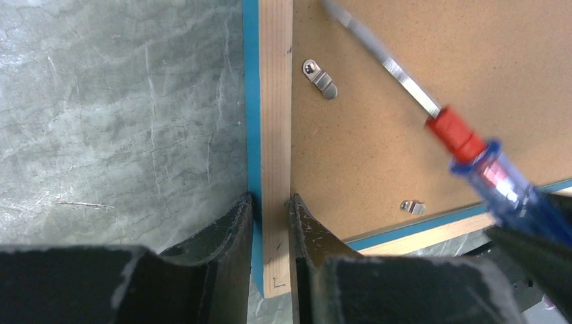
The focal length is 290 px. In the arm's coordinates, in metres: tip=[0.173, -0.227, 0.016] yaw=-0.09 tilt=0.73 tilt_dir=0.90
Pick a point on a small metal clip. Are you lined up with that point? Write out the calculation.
Small metal clip: at (318, 77)
Spot straight below the gripper: (273, 198)
Error right in the picture ≈ 0.024 m
Error up in the picture ≈ 0.059 m
Picture right, in the arm's axes = (cos(yaw), sin(yaw)) = (cos(-0.09), sin(-0.09)) = (0.996, -0.090)
Picture up, in the arm's axes = (-sin(yaw), cos(yaw)) = (0.090, 0.996)
Move = error right × picture right + error up × picture up = 0.024 × (0.996, -0.090) + 0.059 × (0.090, 0.996) = (0.029, 0.057) m
New position = tip + move = (0.173, -0.227) + (0.029, 0.057) = (0.202, -0.170) m
Distance to move = √(0.029² + 0.057²) = 0.064 m
Lined up (within 0.02 m)? 0.064 ≥ 0.02, so no
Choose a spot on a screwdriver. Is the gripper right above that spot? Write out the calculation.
Screwdriver: at (521, 208)
Spot straight below the gripper: (273, 198)
Error right in the picture ≈ 0.094 m
Error up in the picture ≈ 0.003 m
Picture right, in the arm's axes = (cos(yaw), sin(yaw)) = (cos(-0.09), sin(-0.09)) = (0.996, -0.090)
Picture up, in the arm's axes = (-sin(yaw), cos(yaw)) = (0.090, 0.996)
Move = error right × picture right + error up × picture up = 0.094 × (0.996, -0.090) + 0.003 × (0.090, 0.996) = (0.094, -0.005) m
New position = tip + move = (0.173, -0.227) + (0.094, -0.005) = (0.267, -0.232) m
Distance to move = √(0.094² + (-0.005)²) = 0.094 m
Lined up (within 0.02 m)? 0.094 ≥ 0.02, so no
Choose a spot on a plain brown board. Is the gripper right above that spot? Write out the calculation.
Plain brown board: at (483, 50)
Spot straight below the gripper: (273, 198)
Error right in the picture ≈ 0.141 m
Error up in the picture ≈ 0.077 m
Picture right, in the arm's axes = (cos(yaw), sin(yaw)) = (cos(-0.09), sin(-0.09)) = (0.996, -0.090)
Picture up, in the arm's axes = (-sin(yaw), cos(yaw)) = (0.090, 0.996)
Move = error right × picture right + error up × picture up = 0.141 × (0.996, -0.090) + 0.077 × (0.090, 0.996) = (0.147, 0.064) m
New position = tip + move = (0.173, -0.227) + (0.147, 0.064) = (0.320, -0.163) m
Distance to move = √(0.147² + 0.064²) = 0.160 m
Lined up (within 0.02 m)? 0.160 ≥ 0.02, so no
